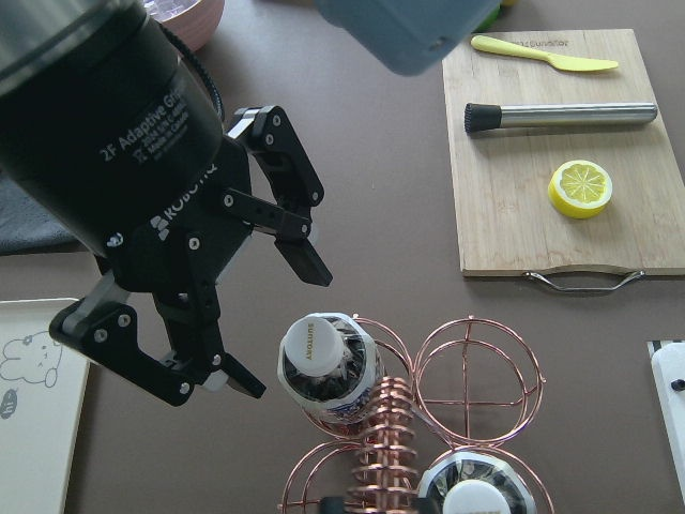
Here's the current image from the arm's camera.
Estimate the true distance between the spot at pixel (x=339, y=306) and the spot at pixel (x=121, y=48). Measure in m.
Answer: 0.36
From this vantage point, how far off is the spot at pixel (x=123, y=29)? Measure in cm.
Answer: 17
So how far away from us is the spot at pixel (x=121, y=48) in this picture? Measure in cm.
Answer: 17
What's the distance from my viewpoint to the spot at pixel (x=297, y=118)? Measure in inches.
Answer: 24
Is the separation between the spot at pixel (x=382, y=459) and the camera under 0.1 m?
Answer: No
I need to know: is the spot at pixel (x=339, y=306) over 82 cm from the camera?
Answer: No
